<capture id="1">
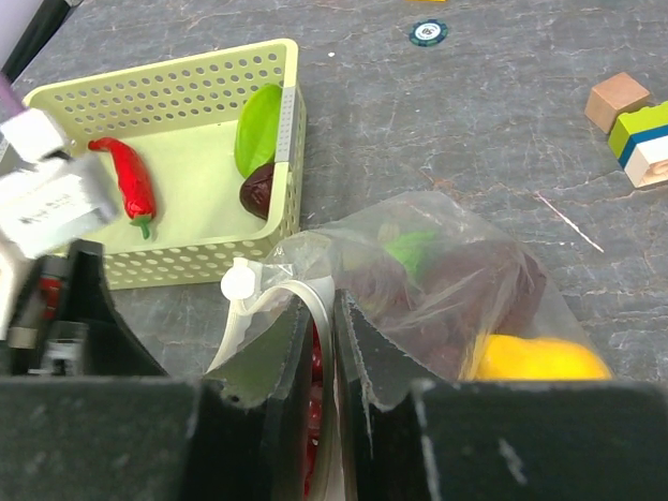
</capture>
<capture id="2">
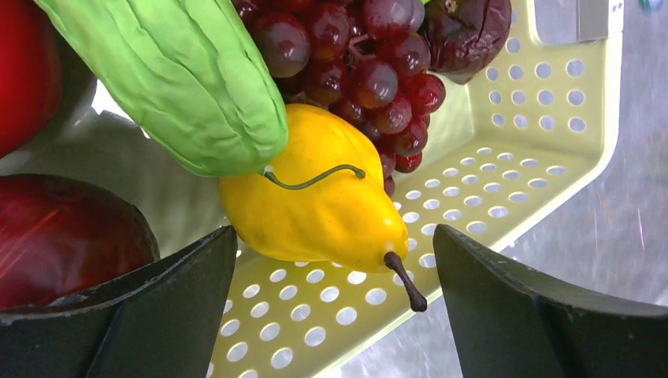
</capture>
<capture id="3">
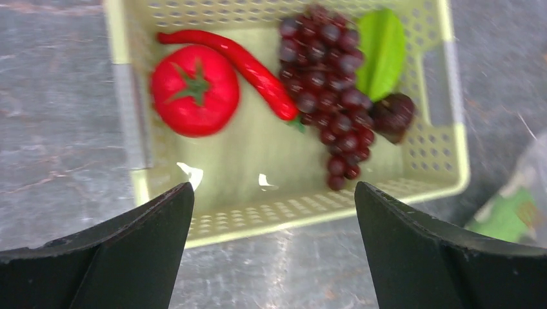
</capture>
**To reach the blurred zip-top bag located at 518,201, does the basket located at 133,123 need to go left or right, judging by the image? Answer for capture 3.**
Right.

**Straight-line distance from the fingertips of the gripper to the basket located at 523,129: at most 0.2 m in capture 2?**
Yes.

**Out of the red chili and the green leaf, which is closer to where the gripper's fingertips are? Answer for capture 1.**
The green leaf.

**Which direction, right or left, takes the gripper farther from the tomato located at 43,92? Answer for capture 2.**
Right.

